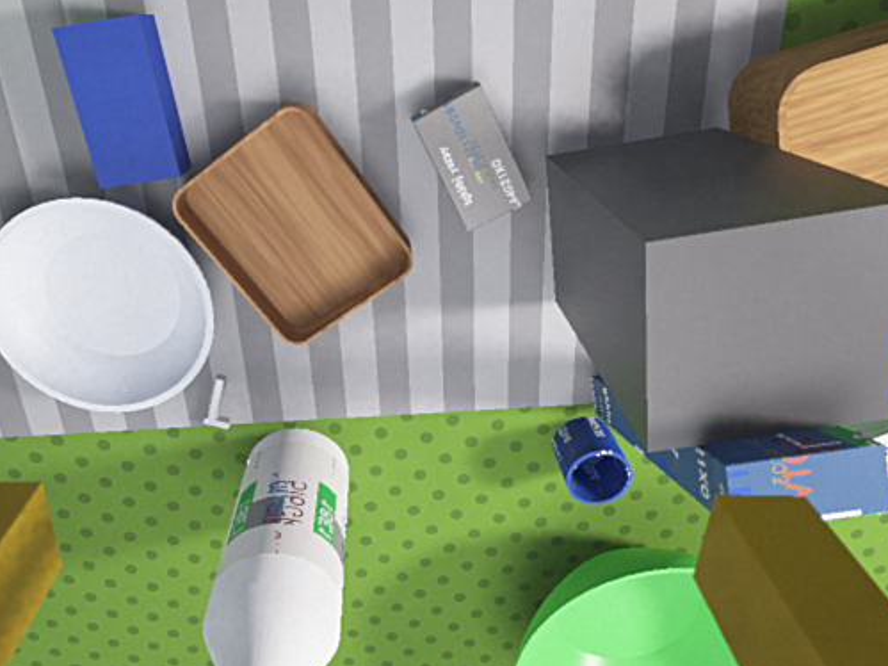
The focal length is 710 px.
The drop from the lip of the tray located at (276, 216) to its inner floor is 2.3 cm.
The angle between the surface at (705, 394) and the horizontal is 0 deg.
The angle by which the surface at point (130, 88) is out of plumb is 90 deg.
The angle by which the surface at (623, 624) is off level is 0 deg.
